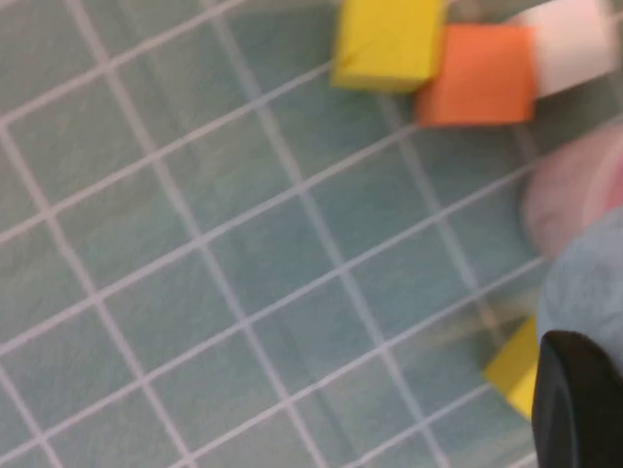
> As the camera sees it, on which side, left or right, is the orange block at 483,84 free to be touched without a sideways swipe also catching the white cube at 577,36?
left
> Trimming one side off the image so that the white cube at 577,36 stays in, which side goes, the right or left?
left
